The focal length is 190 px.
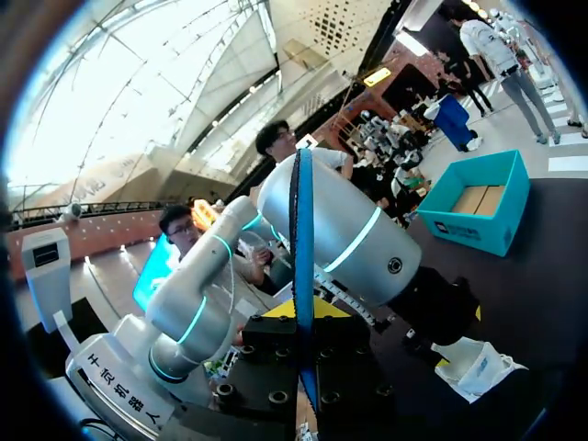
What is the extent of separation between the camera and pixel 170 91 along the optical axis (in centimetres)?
267.8

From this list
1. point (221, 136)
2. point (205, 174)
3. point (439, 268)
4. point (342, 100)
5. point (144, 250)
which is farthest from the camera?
point (342, 100)

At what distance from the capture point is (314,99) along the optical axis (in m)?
6.36

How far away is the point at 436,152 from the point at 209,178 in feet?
22.33

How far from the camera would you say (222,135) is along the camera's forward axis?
17.428ft

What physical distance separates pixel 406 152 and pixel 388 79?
335.4cm

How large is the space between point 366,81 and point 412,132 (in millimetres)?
2382

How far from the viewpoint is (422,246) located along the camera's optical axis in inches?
26.75

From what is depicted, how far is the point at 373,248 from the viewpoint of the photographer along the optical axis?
0.566ft

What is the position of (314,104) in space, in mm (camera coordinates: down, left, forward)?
(-4768, -303, 6506)

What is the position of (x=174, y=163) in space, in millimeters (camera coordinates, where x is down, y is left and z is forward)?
(-1831, 3857, 4444)

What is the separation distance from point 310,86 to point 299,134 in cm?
203.1

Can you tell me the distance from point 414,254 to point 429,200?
0.60 metres

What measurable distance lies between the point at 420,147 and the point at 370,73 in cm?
298.6

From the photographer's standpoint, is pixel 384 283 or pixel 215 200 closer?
pixel 384 283

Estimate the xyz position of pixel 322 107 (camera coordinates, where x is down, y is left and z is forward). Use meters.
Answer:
(-4.735, -0.636, 6.648)

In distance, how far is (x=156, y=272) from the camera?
117.5 cm

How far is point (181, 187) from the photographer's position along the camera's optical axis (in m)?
5.19

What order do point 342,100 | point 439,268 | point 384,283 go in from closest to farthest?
point 384,283 < point 439,268 < point 342,100

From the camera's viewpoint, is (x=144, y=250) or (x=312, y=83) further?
(x=312, y=83)

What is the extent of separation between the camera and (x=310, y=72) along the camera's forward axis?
5.20m

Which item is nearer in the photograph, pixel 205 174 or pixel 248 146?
pixel 205 174

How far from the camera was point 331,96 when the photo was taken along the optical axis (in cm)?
638.3
